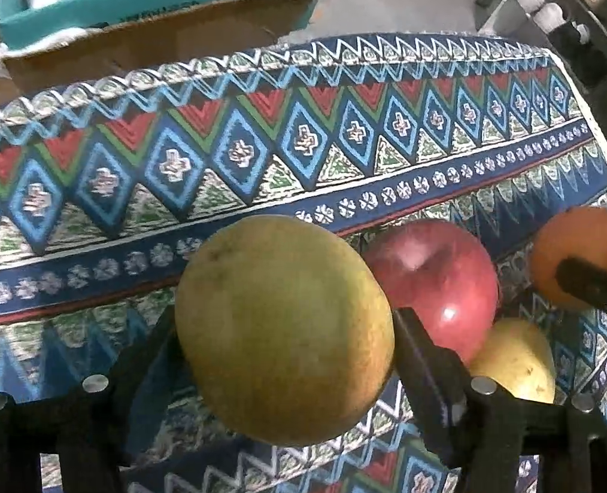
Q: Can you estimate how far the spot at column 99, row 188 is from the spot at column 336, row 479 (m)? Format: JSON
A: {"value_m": 0.187}
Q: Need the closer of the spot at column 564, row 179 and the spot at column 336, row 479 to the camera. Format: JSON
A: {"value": "spot at column 336, row 479"}
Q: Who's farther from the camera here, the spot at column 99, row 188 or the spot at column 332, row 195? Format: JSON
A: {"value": "spot at column 332, row 195"}
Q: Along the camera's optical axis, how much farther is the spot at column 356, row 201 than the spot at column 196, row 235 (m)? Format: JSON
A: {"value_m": 0.032}
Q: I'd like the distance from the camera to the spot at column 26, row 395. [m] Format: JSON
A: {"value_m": 0.121}
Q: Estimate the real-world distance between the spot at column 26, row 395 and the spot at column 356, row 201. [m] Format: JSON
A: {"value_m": 0.199}
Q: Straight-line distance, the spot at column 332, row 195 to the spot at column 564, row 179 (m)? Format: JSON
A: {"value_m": 0.231}
